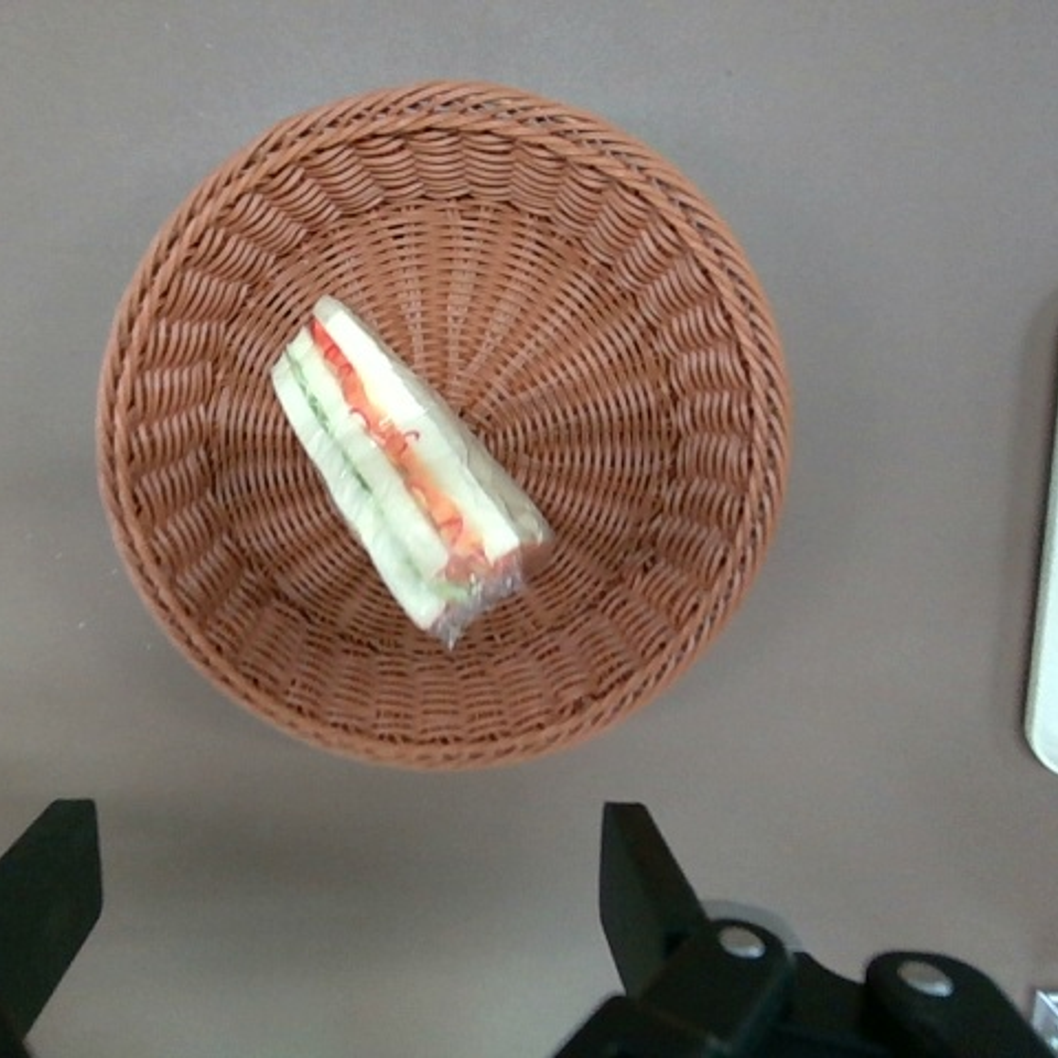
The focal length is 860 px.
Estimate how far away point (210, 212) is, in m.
0.330
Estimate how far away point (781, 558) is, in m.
0.428
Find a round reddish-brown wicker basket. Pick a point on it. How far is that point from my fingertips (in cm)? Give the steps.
Where the fingertips would meet: pixel (357, 814), depth ~ 16.3 cm
Round reddish-brown wicker basket: pixel (682, 311), depth ~ 36.6 cm
Forward = object depth - fingertip depth = 36.6 - 16.3 = 20.3 cm
Right of the fingertips ~ 12.5 cm
Down from the fingertips ~ -15.1 cm
Total distance = sqrt(forward**2 + right**2 + down**2) = sqrt(20.3**2 + 12.5**2 + (-15.1)**2) = 28.2 cm
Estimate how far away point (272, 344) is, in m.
0.391
